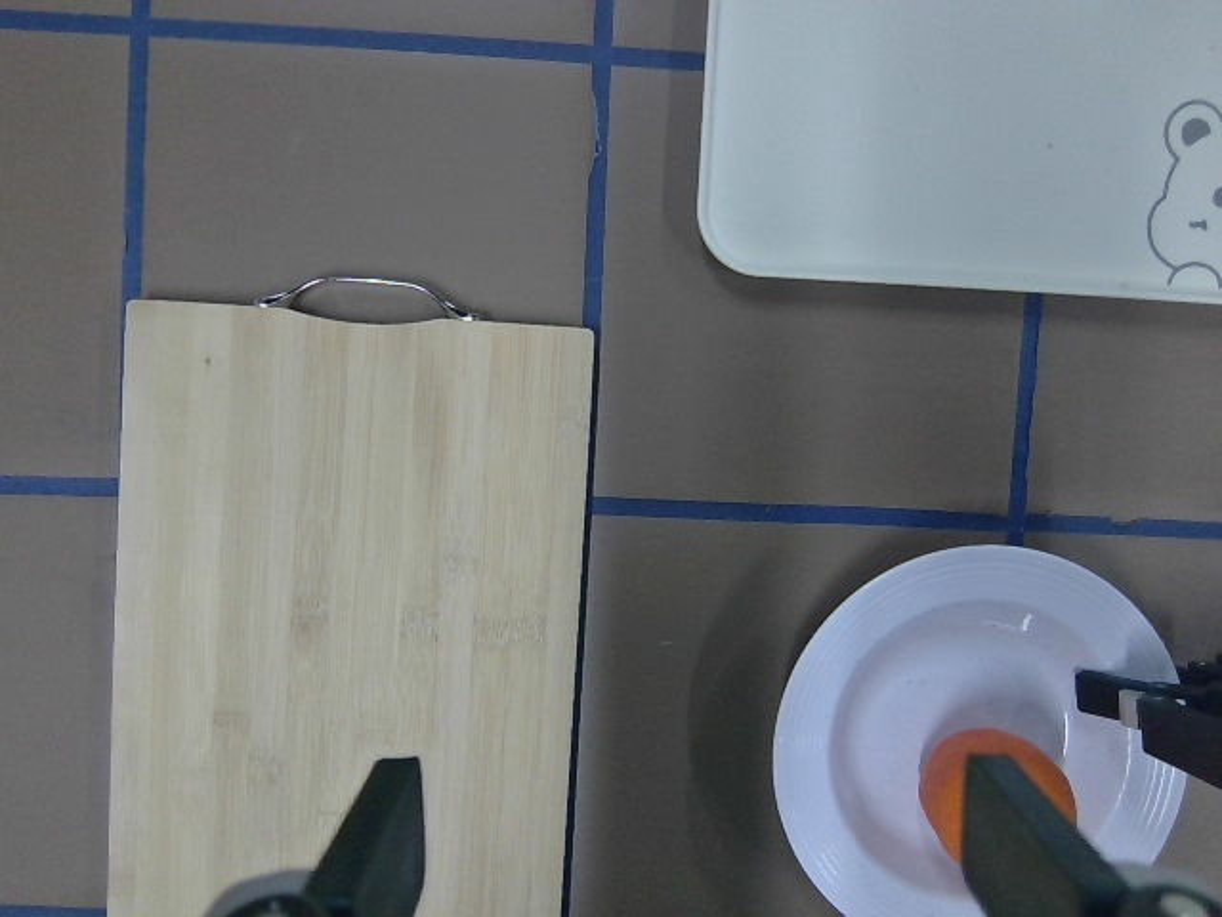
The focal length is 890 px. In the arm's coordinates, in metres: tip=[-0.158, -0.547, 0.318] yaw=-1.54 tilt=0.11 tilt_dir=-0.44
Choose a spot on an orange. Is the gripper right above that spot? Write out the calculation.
Orange: at (944, 774)
Where the gripper would land: (614, 560)
Error right in the image ≈ 0.170 m
Error up in the image ≈ -0.113 m
Image right, in the arm's axes = (cos(yaw), sin(yaw)) = (cos(-1.54), sin(-1.54)) = (0.031, -1.000)
Image up, in the arm's axes = (-sin(yaw), cos(yaw)) = (1.000, 0.031)
Move = error right × image right + error up × image up = 0.170 × (0.031, -1.000) + (-0.113) × (1.000, 0.031) = (-0.108, -0.174) m
New position = tip + move = (-0.158, -0.547) + (-0.108, -0.174) = (-0.266, -0.721) m
Distance to move = √((-0.108)² + (-0.174)²) = 0.205 m
Lined up (within 0.02 m)? 0.205 ≥ 0.02, so no
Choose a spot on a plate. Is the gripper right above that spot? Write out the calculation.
Plate: at (969, 639)
Where the gripper would land: (614, 560)
Error right in the image ≈ 0.193 m
Error up in the image ≈ -0.046 m
Image right, in the arm's axes = (cos(yaw), sin(yaw)) = (cos(-1.54), sin(-1.54)) = (0.031, -1.000)
Image up, in the arm's axes = (-sin(yaw), cos(yaw)) = (1.000, 0.031)
Move = error right × image right + error up × image up = 0.193 × (0.031, -1.000) + (-0.046) × (1.000, 0.031) = (-0.040, -0.194) m
New position = tip + move = (-0.158, -0.547) + (-0.040, -0.194) = (-0.198, -0.741) m
Distance to move = √((-0.040)² + (-0.194)²) = 0.198 m
Lined up (within 0.02 m)? 0.198 ≥ 0.02, so no
